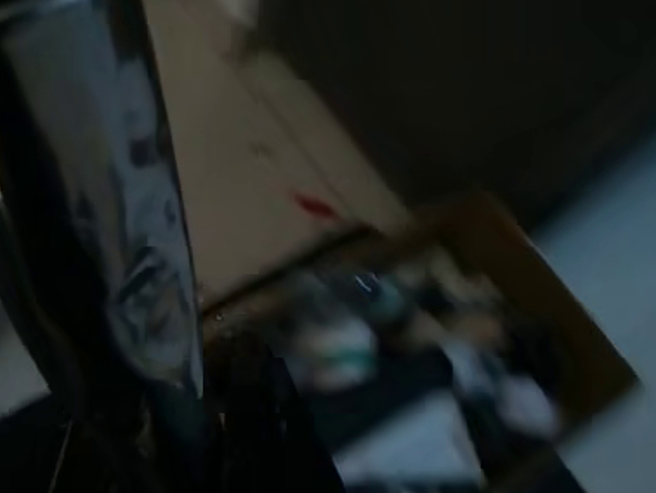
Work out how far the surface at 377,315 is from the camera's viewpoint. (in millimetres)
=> ~729 millimetres.
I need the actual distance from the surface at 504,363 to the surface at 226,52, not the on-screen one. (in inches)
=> ~23.2 inches.
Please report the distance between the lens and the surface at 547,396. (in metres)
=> ~0.812 metres.
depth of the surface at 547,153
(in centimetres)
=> ~76.1 centimetres.
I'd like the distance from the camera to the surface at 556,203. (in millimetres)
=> ~768 millimetres.
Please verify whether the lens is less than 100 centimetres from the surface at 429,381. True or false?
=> True.
